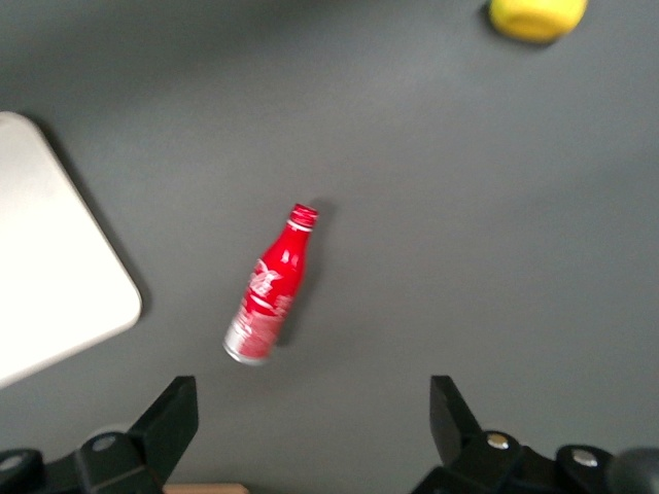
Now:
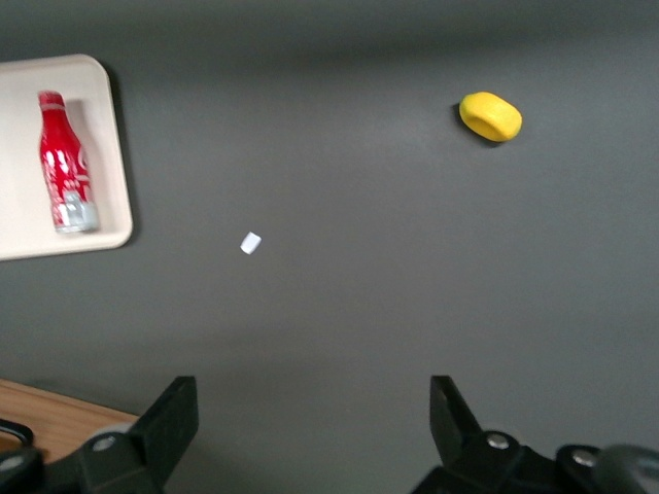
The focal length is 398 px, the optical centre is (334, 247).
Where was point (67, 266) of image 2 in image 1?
[88, 360]
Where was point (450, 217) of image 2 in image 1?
[515, 158]
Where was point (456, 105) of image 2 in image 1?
[485, 7]
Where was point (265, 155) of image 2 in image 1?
[261, 160]
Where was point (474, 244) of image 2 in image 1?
[554, 181]
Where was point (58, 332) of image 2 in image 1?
hidden
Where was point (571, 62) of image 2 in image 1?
out of view
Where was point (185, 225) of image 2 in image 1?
[199, 274]
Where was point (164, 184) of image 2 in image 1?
[156, 235]
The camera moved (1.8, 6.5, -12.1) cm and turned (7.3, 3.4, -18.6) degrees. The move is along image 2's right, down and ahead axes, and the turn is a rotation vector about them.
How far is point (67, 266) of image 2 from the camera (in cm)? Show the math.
Match in image 1: (88, 360)
Lens distortion: small
Corrected for the turn = (88, 360) rotated by (-7.3, -3.4, 18.6) degrees = (12, 326)
Disparity in y = 326 - 266 = 60 px
Pixels from centre = 326 - 247 = 79 px
Depth = (focal length * move down - pixels from centre * move ahead) / disparity = (398 * 6.5 - 79 * (-12.1)) / 60 = (2587 - (-955.9)) / 60 = 3542.9 / 60 = 59.0 cm
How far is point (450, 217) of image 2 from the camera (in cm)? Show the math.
Match in image 1: (515, 158)
Lens distortion: small
Corrected for the turn = (515, 158) rotated by (-7.3, -3.4, 18.6) degrees = (496, 267)
Disparity in y = 267 - 217 = 50 px
Pixels from centre = 267 - 247 = 20 px
Depth = (focal length * move down - pixels from centre * move ahead) / disparity = (398 * 6.5 - 20 * (-12.1)) / 50 = (2587 - (-242)) / 50 = 2829 / 50 = 56.6 cm
